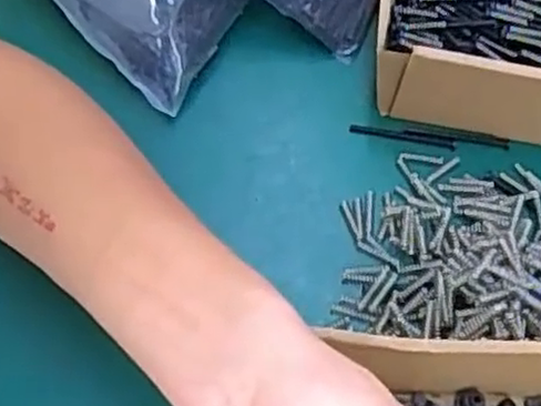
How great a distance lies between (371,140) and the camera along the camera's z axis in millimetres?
439

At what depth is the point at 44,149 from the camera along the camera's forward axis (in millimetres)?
339

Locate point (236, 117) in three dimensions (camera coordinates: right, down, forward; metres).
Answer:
(-0.019, -0.051, 0.446)

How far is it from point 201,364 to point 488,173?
227mm

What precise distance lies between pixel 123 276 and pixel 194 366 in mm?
48

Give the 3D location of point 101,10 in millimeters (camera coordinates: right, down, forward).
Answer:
(-94, -109, 430)

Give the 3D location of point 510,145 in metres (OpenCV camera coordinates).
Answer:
(0.139, -0.033, 0.436)

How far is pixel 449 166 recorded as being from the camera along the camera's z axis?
430 millimetres

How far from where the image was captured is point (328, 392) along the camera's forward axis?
237 mm

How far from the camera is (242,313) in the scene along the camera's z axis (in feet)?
0.883

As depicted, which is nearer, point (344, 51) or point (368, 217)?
point (368, 217)

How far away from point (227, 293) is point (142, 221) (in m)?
0.056

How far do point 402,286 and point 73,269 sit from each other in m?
0.169

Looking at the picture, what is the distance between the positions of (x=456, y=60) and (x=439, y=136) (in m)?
0.069

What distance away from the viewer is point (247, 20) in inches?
18.01

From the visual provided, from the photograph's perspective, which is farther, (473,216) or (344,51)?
(344,51)

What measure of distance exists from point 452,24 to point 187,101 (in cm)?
15.9

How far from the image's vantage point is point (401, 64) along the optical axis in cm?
39.1

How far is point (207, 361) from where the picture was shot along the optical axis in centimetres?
26.6

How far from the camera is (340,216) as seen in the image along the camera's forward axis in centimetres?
41.6
